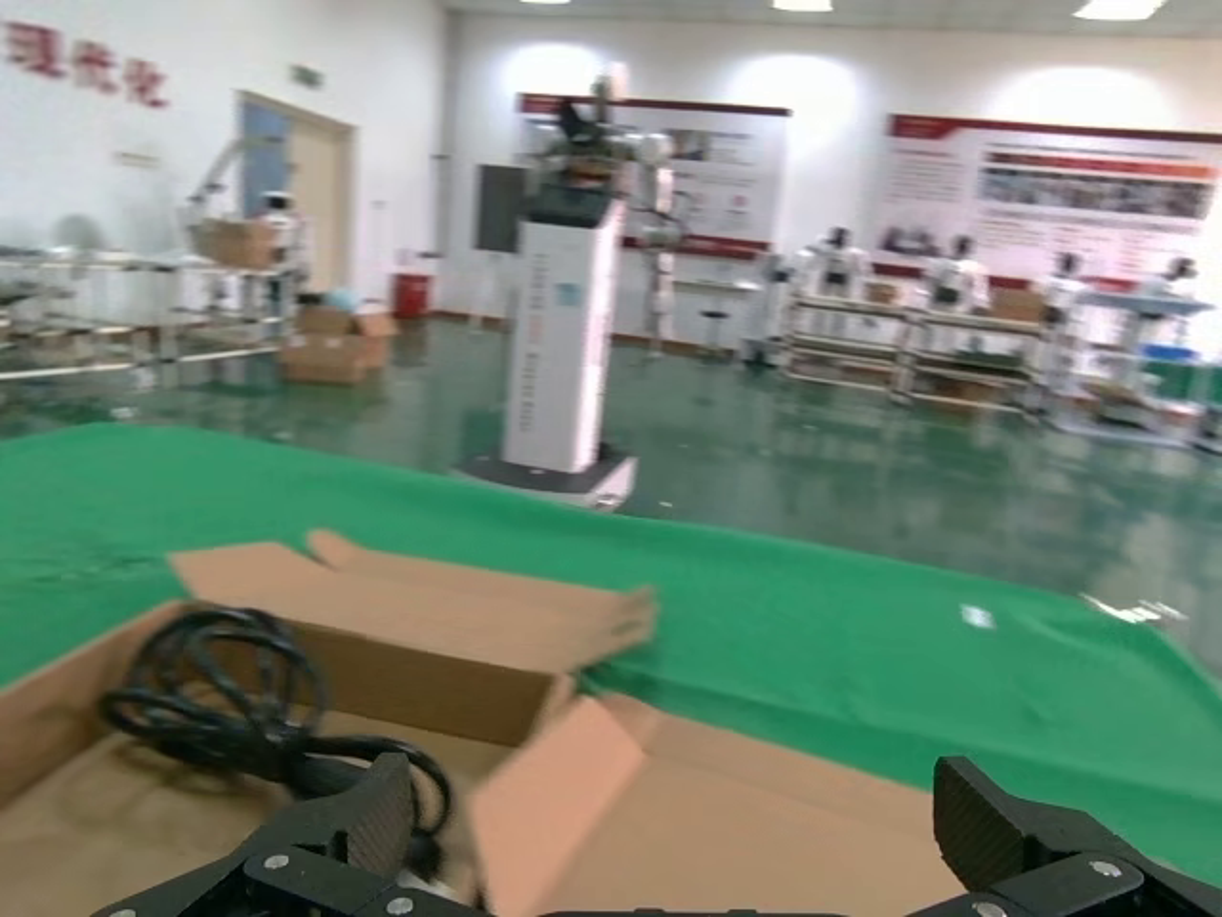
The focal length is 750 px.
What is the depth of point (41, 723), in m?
0.366
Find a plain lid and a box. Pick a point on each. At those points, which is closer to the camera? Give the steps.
Plain lid: pixel (499, 619), depth ≈ 55.7 cm
Box: pixel (417, 644), depth ≈ 43.9 cm
Compare the depths: 43.9 < 55.7
Answer: box
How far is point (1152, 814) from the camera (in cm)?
42.1
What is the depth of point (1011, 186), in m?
5.932
